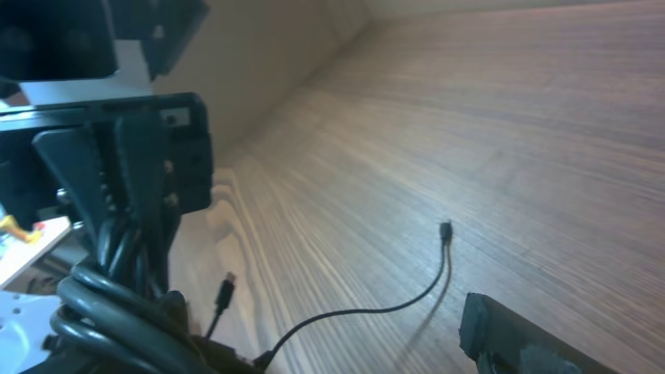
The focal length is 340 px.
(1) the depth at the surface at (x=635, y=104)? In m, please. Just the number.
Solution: 0.333
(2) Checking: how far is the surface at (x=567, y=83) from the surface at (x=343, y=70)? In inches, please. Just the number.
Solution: 19.3
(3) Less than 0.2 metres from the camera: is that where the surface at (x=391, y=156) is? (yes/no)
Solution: no
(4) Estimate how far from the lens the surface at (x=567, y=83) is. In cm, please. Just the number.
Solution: 39.6
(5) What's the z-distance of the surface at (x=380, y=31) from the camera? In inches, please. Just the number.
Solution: 32.1
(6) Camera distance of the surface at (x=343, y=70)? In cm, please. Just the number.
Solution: 78.9
